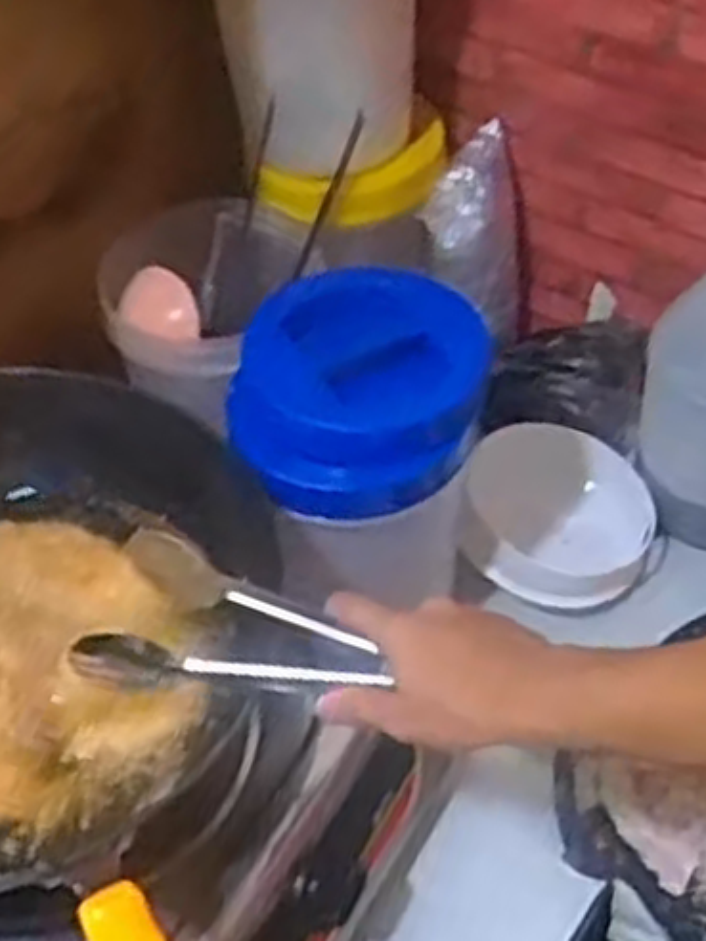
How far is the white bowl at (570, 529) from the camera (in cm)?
103.6
